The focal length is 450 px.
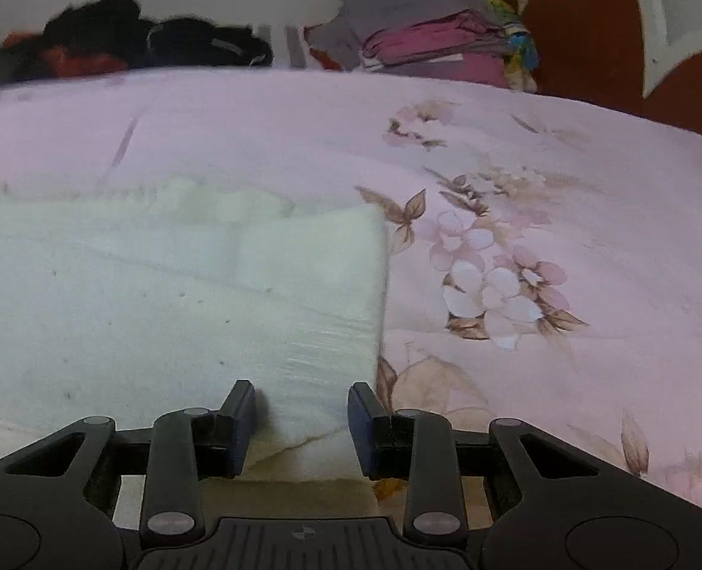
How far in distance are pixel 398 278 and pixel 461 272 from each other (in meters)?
0.039

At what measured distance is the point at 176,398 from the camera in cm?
16.5

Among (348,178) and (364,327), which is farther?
(348,178)

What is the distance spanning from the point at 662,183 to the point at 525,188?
0.222 meters

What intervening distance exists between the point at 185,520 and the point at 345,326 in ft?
0.500

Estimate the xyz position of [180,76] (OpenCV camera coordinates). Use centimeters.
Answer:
(-16.6, -21.1, 39.5)

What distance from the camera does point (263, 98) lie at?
371 mm

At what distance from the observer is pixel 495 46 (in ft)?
3.678

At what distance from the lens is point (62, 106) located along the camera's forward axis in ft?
1.091

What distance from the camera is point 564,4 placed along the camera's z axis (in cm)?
107.1

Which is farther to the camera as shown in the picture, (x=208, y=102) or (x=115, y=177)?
(x=208, y=102)

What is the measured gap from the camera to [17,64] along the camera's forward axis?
31.91 inches

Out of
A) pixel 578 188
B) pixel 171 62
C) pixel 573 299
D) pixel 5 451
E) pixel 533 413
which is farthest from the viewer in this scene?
pixel 171 62

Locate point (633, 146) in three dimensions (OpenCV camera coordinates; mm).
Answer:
(349, -166, 455)

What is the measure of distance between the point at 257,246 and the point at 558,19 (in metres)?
1.378

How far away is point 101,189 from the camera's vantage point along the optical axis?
0.255 m

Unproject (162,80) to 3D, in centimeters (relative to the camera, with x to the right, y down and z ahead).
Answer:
(-18.1, -20.4, 38.5)

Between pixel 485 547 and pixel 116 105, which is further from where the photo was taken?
pixel 116 105

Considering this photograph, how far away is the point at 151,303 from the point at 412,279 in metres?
0.137

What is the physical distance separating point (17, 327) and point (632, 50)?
4.192ft

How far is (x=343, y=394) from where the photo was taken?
7.04 inches

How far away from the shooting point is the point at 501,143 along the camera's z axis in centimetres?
38.0

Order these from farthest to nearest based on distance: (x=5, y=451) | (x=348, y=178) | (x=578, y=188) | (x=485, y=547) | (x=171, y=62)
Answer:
(x=171, y=62)
(x=578, y=188)
(x=348, y=178)
(x=5, y=451)
(x=485, y=547)
